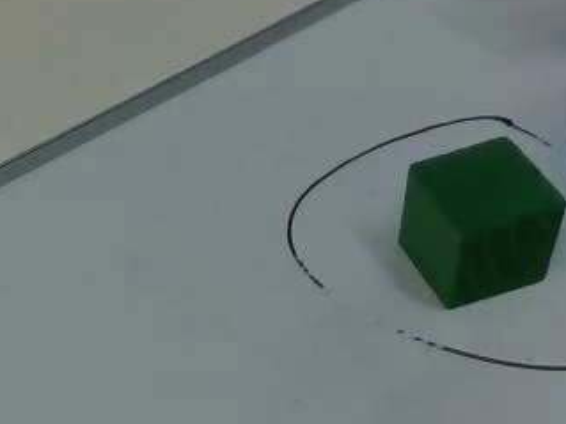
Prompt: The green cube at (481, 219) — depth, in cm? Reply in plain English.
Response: The green cube at (481, 219) lies at roughly 46 cm from the camera.

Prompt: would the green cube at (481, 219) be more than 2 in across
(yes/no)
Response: yes

